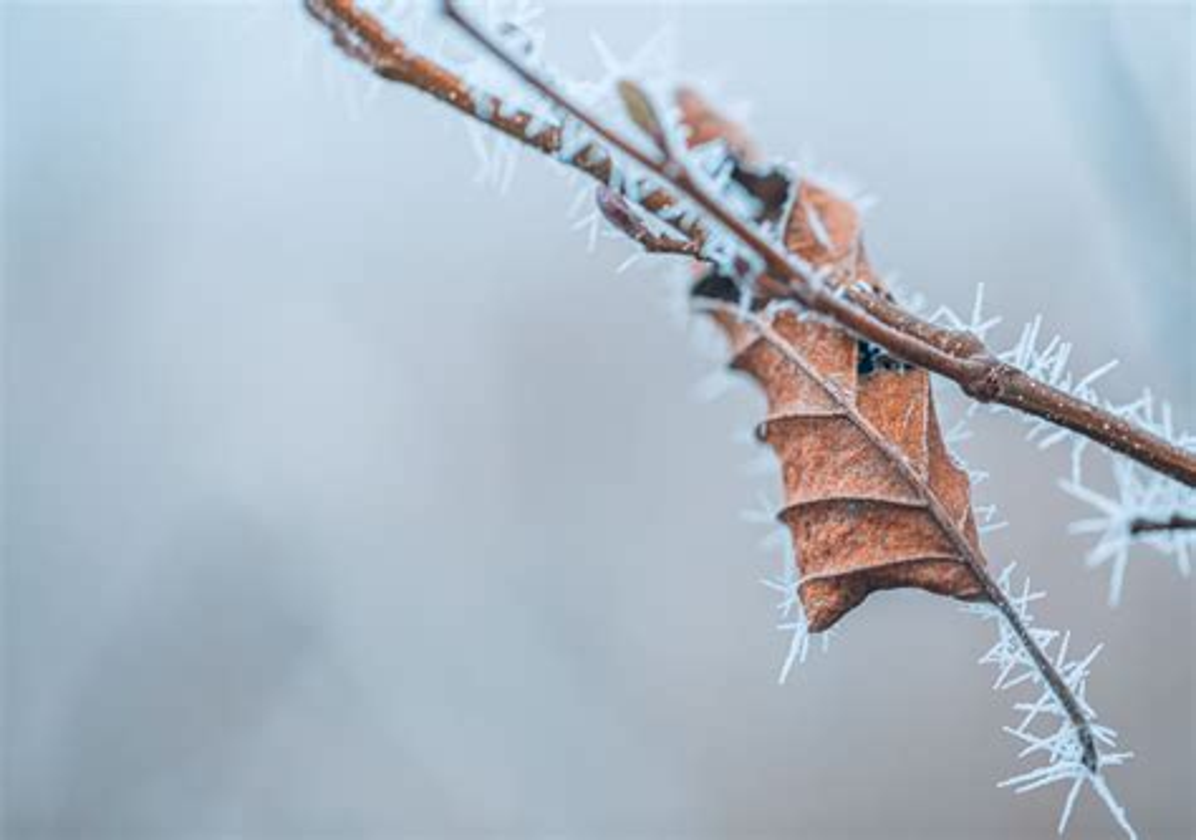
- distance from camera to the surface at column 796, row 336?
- Depth: 5.9 in.
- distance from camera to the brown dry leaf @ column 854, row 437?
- Depth: 5.6 in.
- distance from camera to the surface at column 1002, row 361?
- Depth: 5.0 in.
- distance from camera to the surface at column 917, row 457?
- Depth: 5.6 in.
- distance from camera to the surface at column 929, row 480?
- Depth: 5.6 in.
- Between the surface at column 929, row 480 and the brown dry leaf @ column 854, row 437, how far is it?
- Estimated: 0.3 in.
